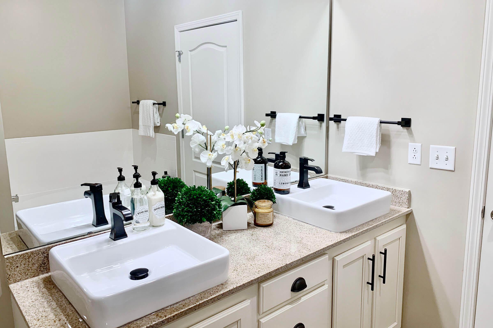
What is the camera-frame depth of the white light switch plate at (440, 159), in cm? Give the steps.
Edge pixels: (429, 158), (455, 158)
Physical size across the line of sight ≈ 12.6 cm
Size in pixels = 455 − 429 = 26 px
Focal length ≈ 370 px
Depth = focal length × physical size / size in pixels = 370 × 12.6 / 26 = 179.3 cm
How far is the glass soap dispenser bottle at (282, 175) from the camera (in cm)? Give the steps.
Edge pixels: (282, 151), (282, 194)
Physical size across the line of sight ≈ 22.9 cm
Size in pixels = 194 − 151 = 43 px
Depth = focal length × physical size / size in pixels = 370 × 22.9 / 43 = 197.0 cm
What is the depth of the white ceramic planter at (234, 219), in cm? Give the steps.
Edge pixels: (222, 217), (247, 217)
Physical size across the line of sight ≈ 11.7 cm
Size in pixels = 247 − 222 = 25 px
Depth = focal length × physical size / size in pixels = 370 × 11.7 / 25 = 173.2 cm
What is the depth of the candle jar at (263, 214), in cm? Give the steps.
Edge pixels: (263, 199), (263, 226)
Physical size across the line of sight ≈ 12.6 cm
Size in pixels = 226 − 199 = 27 px
Depth = focal length × physical size / size in pixels = 370 × 12.6 / 27 = 172.7 cm
